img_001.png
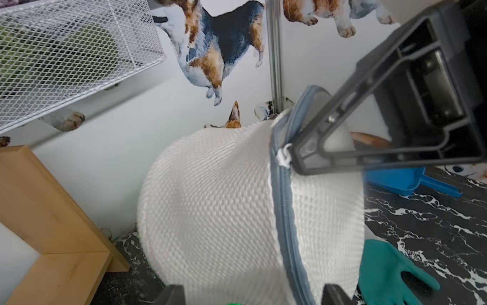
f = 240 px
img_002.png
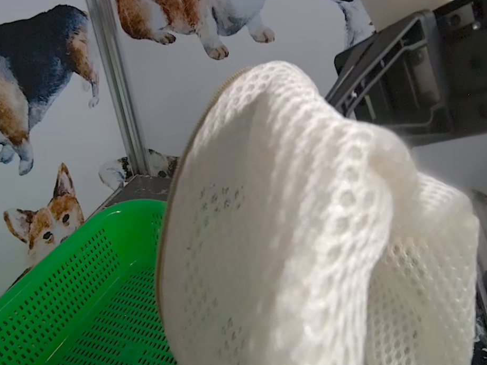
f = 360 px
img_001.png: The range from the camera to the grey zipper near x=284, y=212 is 12 cm.
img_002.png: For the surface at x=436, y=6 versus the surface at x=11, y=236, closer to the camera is the surface at x=436, y=6.
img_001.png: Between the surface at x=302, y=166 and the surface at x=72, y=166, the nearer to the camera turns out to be the surface at x=302, y=166.
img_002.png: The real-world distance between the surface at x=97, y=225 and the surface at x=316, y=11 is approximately 49 cm.
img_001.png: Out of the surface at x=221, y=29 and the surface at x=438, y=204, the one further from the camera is the surface at x=221, y=29.
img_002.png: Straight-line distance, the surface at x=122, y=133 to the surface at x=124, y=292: 40 cm.
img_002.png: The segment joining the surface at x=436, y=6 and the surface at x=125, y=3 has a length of 67 cm.
